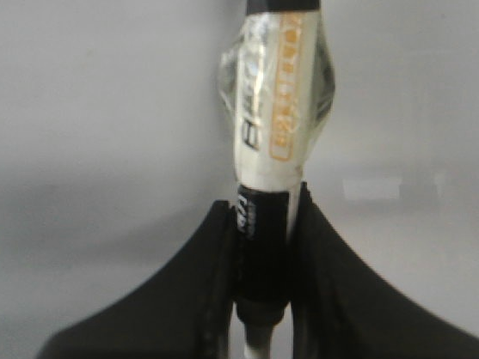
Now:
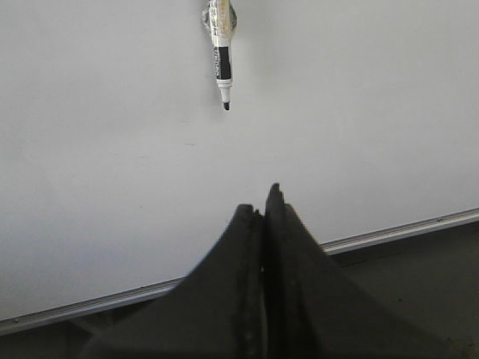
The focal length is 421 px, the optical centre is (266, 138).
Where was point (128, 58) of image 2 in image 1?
out of view
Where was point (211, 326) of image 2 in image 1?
on the gripper
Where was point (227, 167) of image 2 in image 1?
out of view
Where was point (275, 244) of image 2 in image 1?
on the gripper
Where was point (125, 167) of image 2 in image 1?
out of view
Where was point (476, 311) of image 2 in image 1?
out of view
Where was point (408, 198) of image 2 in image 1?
out of view
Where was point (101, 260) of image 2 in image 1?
out of view
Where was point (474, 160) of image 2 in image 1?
out of view
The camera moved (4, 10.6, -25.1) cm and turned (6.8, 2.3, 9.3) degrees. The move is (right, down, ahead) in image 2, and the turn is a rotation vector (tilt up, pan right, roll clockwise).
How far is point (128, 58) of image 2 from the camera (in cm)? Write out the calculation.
Match in image 1: out of view, so can't triangulate
Estimated depth ≈ 37.1 cm
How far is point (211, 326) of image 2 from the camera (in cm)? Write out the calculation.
Match in image 1: it moves with the camera, so can't triangulate
Estimated depth ≈ 6.2 cm
